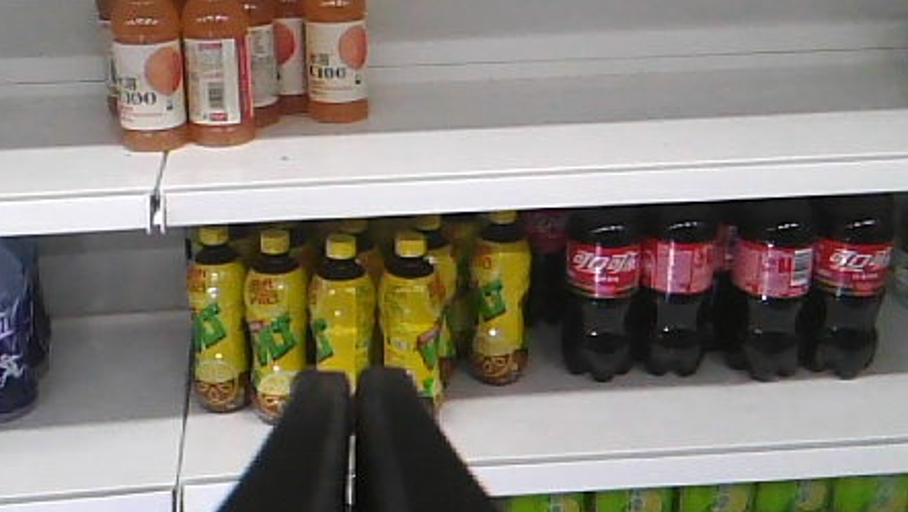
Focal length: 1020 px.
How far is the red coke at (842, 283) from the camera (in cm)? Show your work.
True size: about 7.3 cm
Edge pixels: (813, 279), (884, 289)
Apparent size = sqrt((884 - 813)^2 + (289 - 279)^2) = 72 px
Distance from the camera = focal length * true size / apparent size = 1020 * 7.3 / 72 = 103.4 cm
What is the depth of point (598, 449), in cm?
101.1
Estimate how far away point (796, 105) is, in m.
1.070
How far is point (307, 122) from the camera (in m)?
1.054
